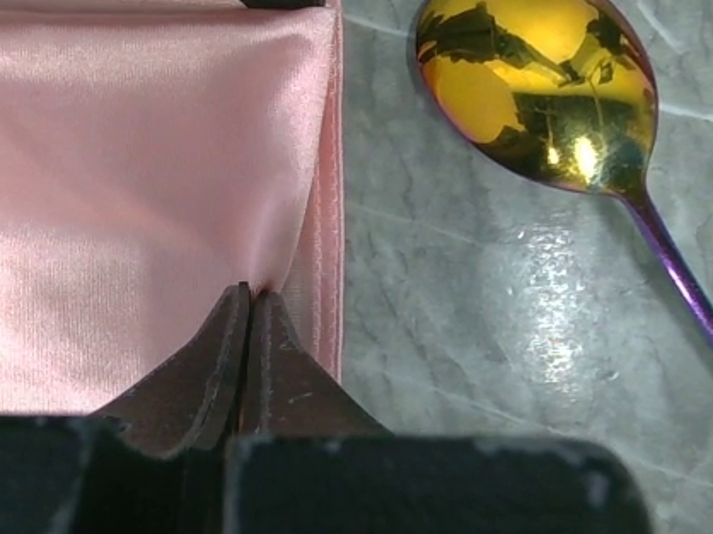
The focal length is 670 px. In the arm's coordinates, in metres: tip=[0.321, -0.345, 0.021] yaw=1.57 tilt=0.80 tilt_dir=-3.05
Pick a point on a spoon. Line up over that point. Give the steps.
Spoon: at (531, 58)
Where the gripper would land: (260, 304)
Offset right in the picture ≈ 0.054 m
Offset up in the picture ≈ 0.053 m
Picture right, in the arm's axes = (cos(yaw), sin(yaw)) = (cos(1.57), sin(1.57)) = (0.001, 1.000)
Picture up, in the arm's axes = (-sin(yaw), cos(yaw)) = (-1.000, 0.001)
Move = offset right × picture right + offset up × picture up = 0.054 × (0.001, 1.000) + 0.053 × (-1.000, 0.001) = (-0.053, 0.054) m
Goal = tip + move = (0.321, -0.345) + (-0.053, 0.054) = (0.268, -0.291) m
Distance to move = √((-0.053)² + 0.054²) = 0.076 m
Lined up before moving (within 0.02 m)? 0.076 ≥ 0.02, so no
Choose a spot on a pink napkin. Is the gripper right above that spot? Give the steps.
Pink napkin: at (11, 183)
Where the gripper would land: (260, 304)
Offset right in the picture ≈ -0.058 m
Offset up in the picture ≈ 0.028 m
Picture right, in the arm's axes = (cos(yaw), sin(yaw)) = (cos(1.57), sin(1.57)) = (0.001, 1.000)
Picture up, in the arm's axes = (-sin(yaw), cos(yaw)) = (-1.000, 0.001)
Move = offset right × picture right + offset up × picture up = -0.058 × (0.001, 1.000) + 0.028 × (-1.000, 0.001) = (-0.028, -0.058) m
Goal = tip + move = (0.321, -0.345) + (-0.028, -0.058) = (0.293, -0.403) m
Distance to move = √((-0.028)² + (-0.058)²) = 0.064 m
Lined up (within 0.02 m)? 0.064 ≥ 0.02, so no
